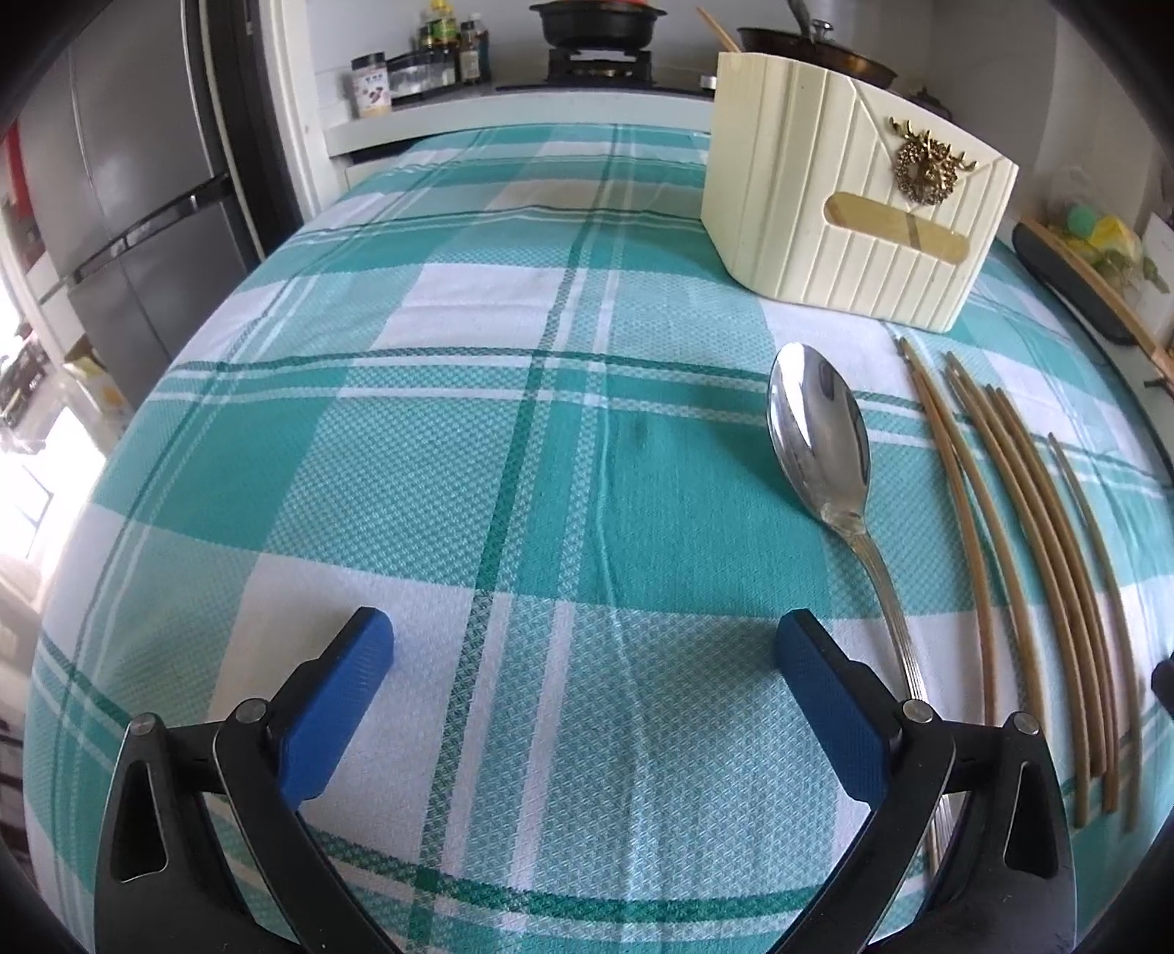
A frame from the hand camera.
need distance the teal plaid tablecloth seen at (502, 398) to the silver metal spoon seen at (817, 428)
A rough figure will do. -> 108 mm
